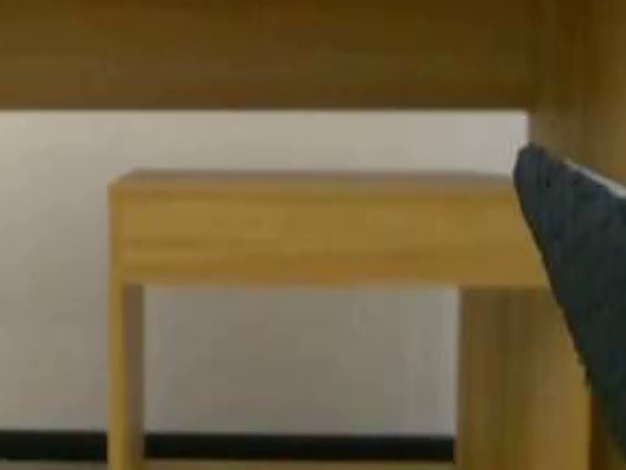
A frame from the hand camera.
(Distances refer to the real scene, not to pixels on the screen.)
The distance from the point at (238, 42) to the point at (495, 117) is 0.6 metres.
Of the point at (371, 384) and the point at (238, 42), the lower depth value goes to the point at (238, 42).
Between the point at (192, 214) and the point at (214, 444), the more distant from the lens is the point at (214, 444).
In this image, the depth of the point at (31, 326) is roughly 1.4 metres.
The camera's distance to the point at (495, 117) comes out to 1.5 metres.
The point at (270, 413) lies at roughly 1.5 metres from the camera.
distance from the point at (31, 326) to the point at (214, 444) is roughly 0.4 metres
